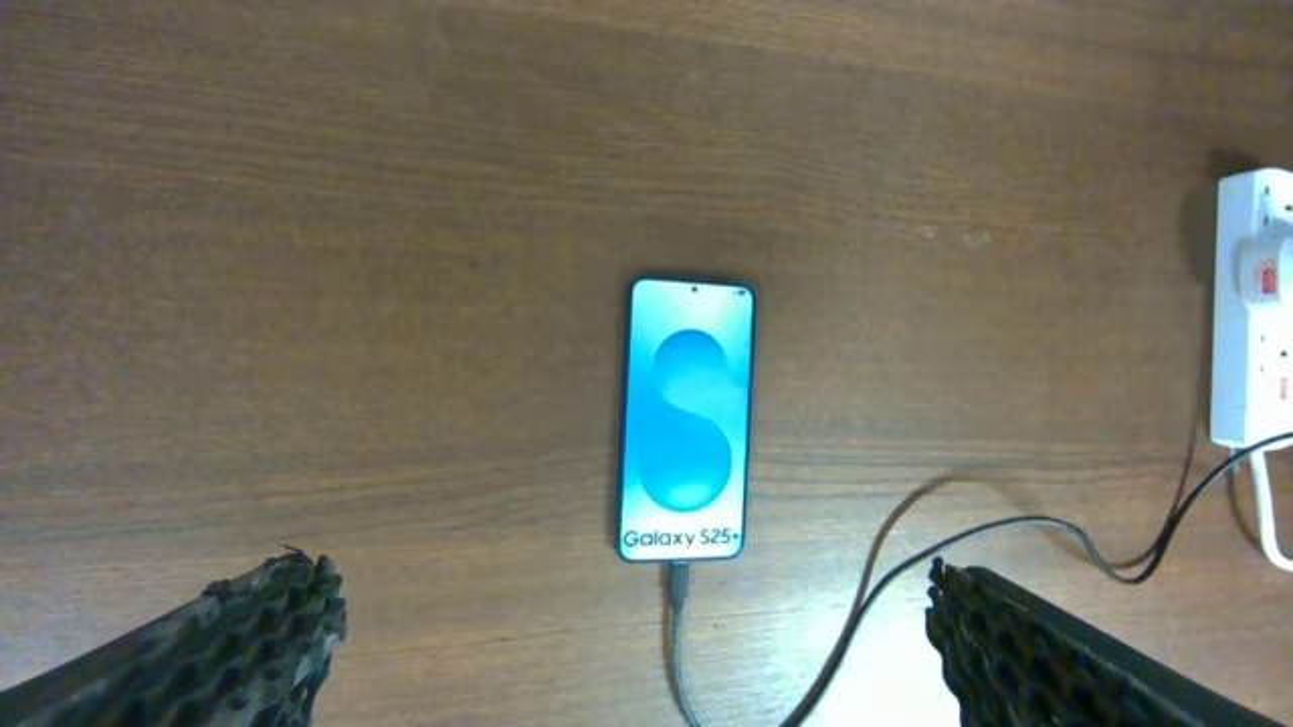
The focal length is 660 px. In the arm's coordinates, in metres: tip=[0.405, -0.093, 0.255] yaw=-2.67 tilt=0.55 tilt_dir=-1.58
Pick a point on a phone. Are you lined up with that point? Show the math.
Phone: pixel (689, 370)
Where the gripper would land: (506, 439)
Offset right in the image ≈ 0.100 m
Offset up in the image ≈ 0.039 m
Image right, in the arm's axes = (cos(yaw), sin(yaw)) = (cos(-2.67), sin(-2.67)) = (-0.891, -0.454)
Image up, in the arm's axes = (-sin(yaw), cos(yaw)) = (0.454, -0.891)
Move = offset right * image right + offset up * image up = 0.100 * (-0.891, -0.454) + 0.039 * (0.454, -0.891) = (-0.071, -0.080) m
New position = tip + move = (0.405, -0.093) + (-0.071, -0.080) = (0.334, -0.173) m
Distance to move = sqrt((-0.071)^2 + (-0.080)^2) = 0.107 m
Lined up (within 0.02 m)? 0.107 >= 0.02, so no
